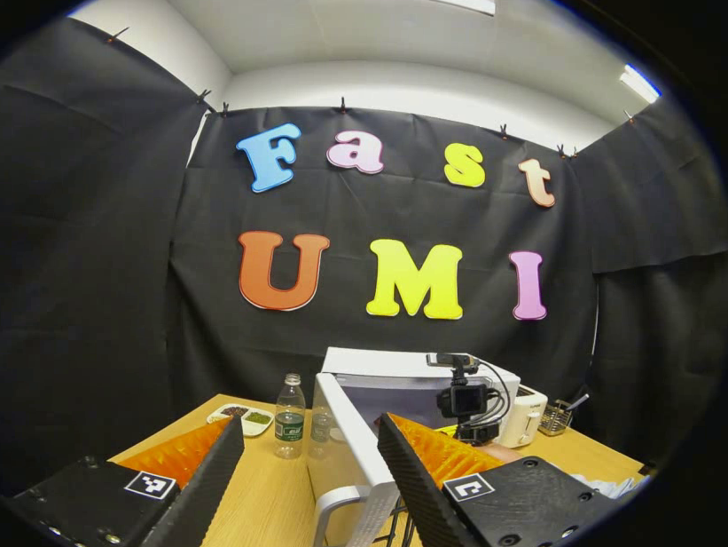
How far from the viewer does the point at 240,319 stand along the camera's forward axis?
2.651 ft

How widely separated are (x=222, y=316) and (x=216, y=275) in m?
0.151

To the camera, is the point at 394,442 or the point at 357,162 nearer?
the point at 394,442

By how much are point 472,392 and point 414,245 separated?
671 mm

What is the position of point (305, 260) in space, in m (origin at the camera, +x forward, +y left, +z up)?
(0.888, 0.185, 0.048)

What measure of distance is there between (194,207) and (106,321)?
523 mm

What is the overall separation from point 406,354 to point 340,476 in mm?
472

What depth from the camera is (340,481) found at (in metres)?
0.210

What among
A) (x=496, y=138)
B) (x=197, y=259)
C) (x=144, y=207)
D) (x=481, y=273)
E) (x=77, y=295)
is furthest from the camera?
(x=496, y=138)

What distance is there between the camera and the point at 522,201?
100.6cm

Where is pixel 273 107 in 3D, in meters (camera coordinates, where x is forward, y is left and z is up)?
(0.969, 0.344, 0.810)

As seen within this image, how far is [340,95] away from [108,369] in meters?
1.487

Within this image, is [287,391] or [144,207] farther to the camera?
[144,207]

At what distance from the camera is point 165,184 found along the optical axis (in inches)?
28.17

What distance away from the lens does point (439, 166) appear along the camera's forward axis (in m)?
1.017

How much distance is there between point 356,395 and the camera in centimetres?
46.0

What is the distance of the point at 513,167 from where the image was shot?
1056mm

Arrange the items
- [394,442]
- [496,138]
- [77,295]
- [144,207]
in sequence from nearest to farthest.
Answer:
[394,442]
[77,295]
[144,207]
[496,138]

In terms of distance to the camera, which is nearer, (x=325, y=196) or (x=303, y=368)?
(x=303, y=368)

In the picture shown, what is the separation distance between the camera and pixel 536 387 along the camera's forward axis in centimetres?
86.3

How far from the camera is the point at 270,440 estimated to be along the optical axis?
0.496 m

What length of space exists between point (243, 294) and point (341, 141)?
0.740 meters

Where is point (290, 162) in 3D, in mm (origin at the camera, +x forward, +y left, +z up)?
(949, 255, 468)
